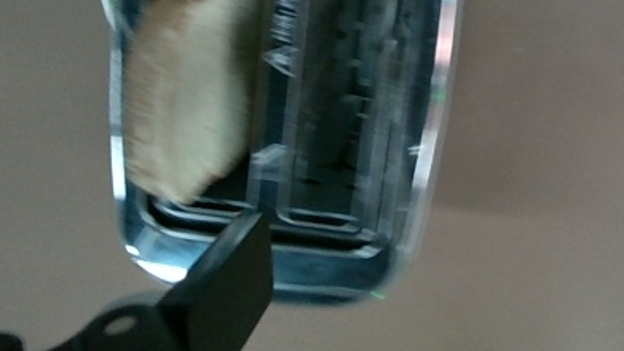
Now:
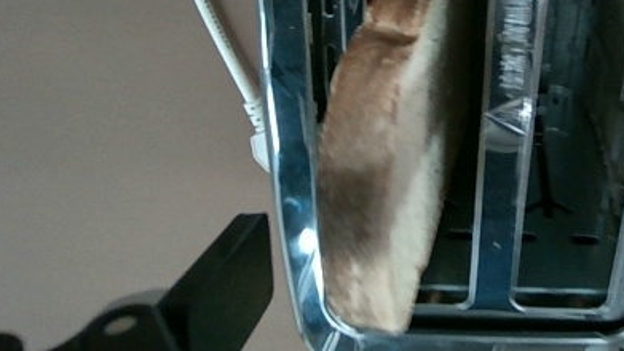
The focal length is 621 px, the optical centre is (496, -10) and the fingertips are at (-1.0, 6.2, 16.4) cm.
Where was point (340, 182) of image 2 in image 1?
[135, 67]
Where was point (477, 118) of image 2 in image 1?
[261, 64]
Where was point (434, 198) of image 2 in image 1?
[234, 131]
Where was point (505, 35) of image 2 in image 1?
[276, 0]
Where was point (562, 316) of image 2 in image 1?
[323, 231]
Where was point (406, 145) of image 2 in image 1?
[194, 61]
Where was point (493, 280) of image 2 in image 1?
[266, 193]
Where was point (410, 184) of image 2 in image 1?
[199, 94]
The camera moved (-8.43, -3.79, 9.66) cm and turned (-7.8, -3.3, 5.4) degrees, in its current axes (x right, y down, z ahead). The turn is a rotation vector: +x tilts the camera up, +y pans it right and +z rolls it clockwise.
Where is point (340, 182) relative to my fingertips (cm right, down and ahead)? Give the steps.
Same point in image 1: (135, 67)
Lens distortion: small
With the camera's turn undone = (135, 67) rotated by (7.8, 3.3, -5.4) degrees = (189, 12)
Disparity in y = 12 - 182 = -170 px
Pixels from centre = 12 - (-10) = 22 px
Depth = (focal length × move down - pixels from centre × move ahead) / disparity = (621 × (-3.79) - 22 × 9.66) / (-170) = (-2353.59 - 212.52) / (-170) = -2566.11 / (-170) = 15.1 cm
Right of the camera = (x - centre x) × depth / focal length = (340 - 496) × 15.1 / 621 = -3.8 cm
Down from the camera = (y - centre y) × depth / focal length = (182 - (-10)) × 15.1 / 621 = 4.7 cm
Offset = (right, down, depth) - fingertips = (-3.8, 4.7, 15.1) - (-1.0, 6.2, 16.4) = (-2.8, -1.5, -1.3) cm
Between the fingers? maybe
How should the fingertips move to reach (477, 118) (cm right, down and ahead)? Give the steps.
Same point in image 1: (261, 64)
Lens distortion: small
With the camera's turn undone = (261, 64) rotated by (7.8, 3.3, -5.4) degrees = (307, -2)
Disparity in x = 307 - 477 = -170 px
Pixels from centre = 307 - 496 = -189 px
Depth = (focal length × move right - pixels from centre × move ahead) / disparity = (621 × (-8.43) - (-189) × 9.66) / (-170) = (-5235.03 - (-1825.74)) / (-170) = -3409.29 / (-170) = 20.1 cm
Right of the camera = (x - centre x) × depth / focal length = (477 - 496) × 20.1 / 621 = -0.6 cm
Down from the camera = (y - centre y) × depth / focal length = (118 - (-10)) × 20.1 / 621 = 4.1 cm
Offset = (right, down, depth) - fingertips = (-0.6, 4.1, 20.1) - (-1.0, 6.2, 16.4) = (0.4, -2.1, 3.7) cm
Between the fingers? no
